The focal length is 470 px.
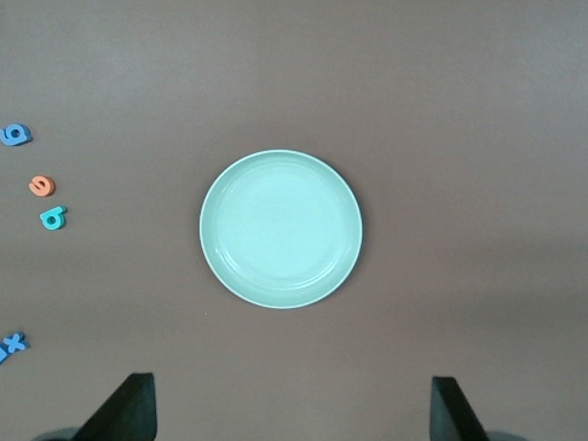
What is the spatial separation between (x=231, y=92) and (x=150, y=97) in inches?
3.95

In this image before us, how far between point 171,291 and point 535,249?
47.4 cm

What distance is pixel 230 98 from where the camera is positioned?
22.63 inches

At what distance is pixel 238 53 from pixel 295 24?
2.99 inches

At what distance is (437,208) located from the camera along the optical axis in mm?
575

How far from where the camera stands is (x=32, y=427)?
0.688 m

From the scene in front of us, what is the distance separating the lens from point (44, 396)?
2.222 feet

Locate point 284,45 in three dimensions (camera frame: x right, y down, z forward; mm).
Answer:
(-10, -209, 557)

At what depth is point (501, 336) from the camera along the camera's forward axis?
597 millimetres

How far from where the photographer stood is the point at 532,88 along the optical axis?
0.537 metres

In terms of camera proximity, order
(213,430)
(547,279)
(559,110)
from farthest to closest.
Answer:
(213,430) > (547,279) > (559,110)

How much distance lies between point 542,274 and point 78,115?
619 mm

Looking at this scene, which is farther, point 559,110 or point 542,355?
point 542,355

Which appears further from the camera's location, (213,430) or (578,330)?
(213,430)

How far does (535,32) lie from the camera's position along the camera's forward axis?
1.724 ft

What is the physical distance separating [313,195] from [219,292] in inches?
7.12

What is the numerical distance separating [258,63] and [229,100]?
0.187 feet

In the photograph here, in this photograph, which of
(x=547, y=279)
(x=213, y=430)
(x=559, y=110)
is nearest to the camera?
(x=559, y=110)

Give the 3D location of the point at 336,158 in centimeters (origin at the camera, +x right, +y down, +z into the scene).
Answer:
(5.4, -7.6, 57.6)

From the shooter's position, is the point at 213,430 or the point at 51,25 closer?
the point at 51,25

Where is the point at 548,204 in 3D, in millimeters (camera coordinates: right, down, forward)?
(318, -20, 560)

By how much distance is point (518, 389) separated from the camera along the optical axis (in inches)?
23.95

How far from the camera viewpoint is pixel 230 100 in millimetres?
575
